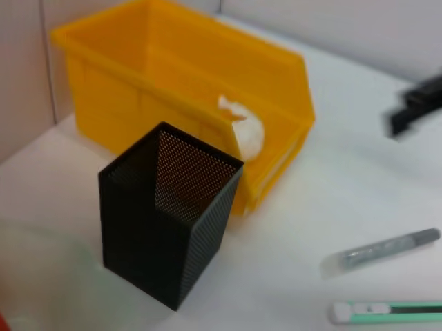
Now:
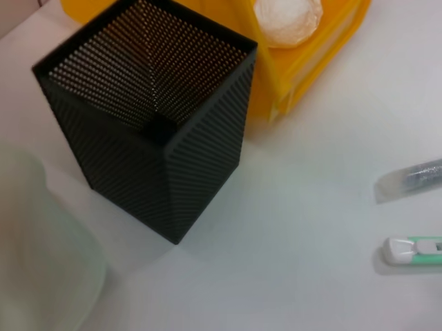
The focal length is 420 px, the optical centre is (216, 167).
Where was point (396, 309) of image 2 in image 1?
out of view
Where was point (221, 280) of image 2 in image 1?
out of view
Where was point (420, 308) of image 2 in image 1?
out of view
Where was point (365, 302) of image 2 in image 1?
out of view
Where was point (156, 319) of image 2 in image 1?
out of view
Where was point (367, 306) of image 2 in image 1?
out of view
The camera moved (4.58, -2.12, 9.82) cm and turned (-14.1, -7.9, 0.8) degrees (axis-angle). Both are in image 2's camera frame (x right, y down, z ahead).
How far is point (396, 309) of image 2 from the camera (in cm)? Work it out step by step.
Match in image 1: out of view, so can't triangulate
Depth ≈ 27.5 cm
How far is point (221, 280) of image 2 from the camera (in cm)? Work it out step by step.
Match in image 1: out of view, so can't triangulate
Depth ≈ 28.4 cm
